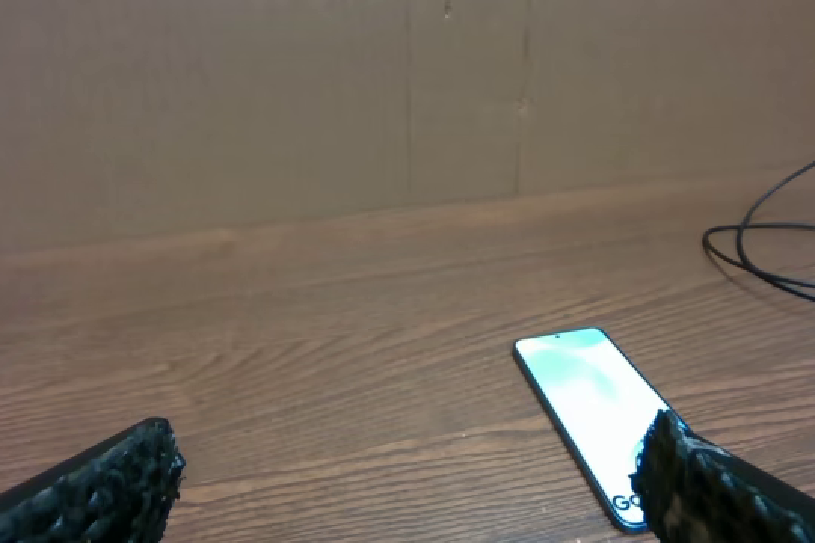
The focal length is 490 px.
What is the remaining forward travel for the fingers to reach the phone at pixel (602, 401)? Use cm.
I'd say 17.9cm.
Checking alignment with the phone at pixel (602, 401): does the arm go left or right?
Confirmed: right.
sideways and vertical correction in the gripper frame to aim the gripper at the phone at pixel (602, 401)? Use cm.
Go 12.1cm to the right and 14.4cm down.
